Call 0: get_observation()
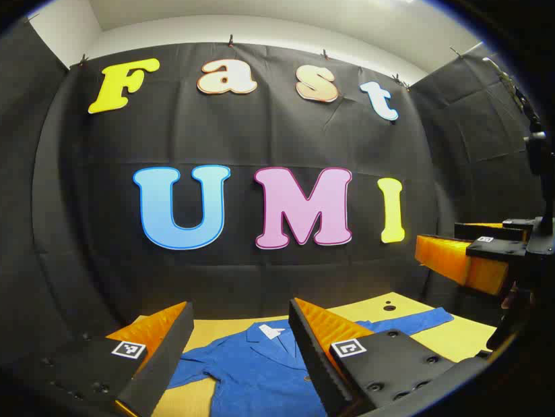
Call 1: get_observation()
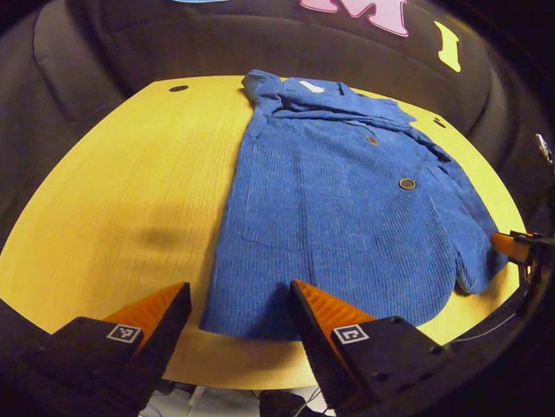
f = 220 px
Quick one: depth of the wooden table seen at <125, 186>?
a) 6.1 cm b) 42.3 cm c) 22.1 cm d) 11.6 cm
c

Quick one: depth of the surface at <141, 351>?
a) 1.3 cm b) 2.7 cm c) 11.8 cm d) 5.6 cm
d

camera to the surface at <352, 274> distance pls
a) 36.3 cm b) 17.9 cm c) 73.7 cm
b

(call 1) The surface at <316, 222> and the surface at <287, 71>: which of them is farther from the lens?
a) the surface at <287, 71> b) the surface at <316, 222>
a

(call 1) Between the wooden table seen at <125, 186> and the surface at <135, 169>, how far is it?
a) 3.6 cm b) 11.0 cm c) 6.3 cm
a

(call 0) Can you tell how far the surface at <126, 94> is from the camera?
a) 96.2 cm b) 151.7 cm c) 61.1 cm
c

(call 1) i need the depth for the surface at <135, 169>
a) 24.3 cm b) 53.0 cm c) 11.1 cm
a

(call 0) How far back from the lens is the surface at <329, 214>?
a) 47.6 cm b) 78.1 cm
b

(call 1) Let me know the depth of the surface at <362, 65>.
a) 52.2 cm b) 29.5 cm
a

